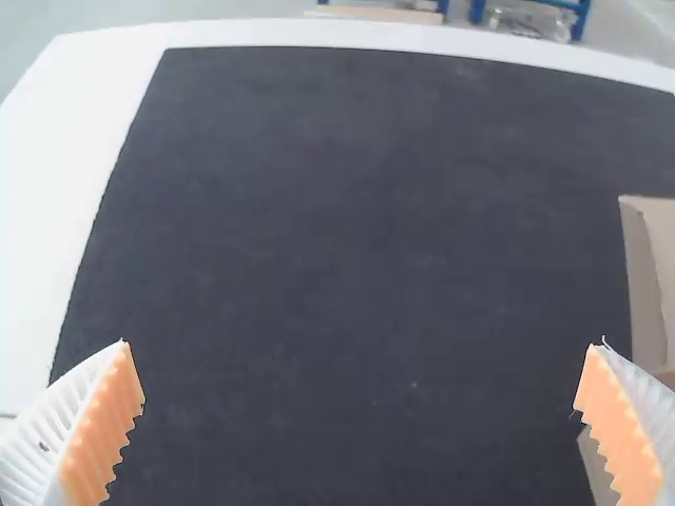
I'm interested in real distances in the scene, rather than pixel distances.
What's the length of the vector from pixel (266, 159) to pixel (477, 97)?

I'd say 0.336 m.

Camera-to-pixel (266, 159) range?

0.611 m or so.

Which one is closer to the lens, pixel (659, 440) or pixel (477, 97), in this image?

Pixel (659, 440) is nearer.

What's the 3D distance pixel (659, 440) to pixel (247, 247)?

Around 0.455 m, point to point.

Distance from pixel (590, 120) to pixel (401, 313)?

About 0.503 m, straight-line.

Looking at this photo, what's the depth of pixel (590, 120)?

Roughly 0.786 m from the viewpoint.

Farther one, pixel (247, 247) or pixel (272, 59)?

I think pixel (272, 59).

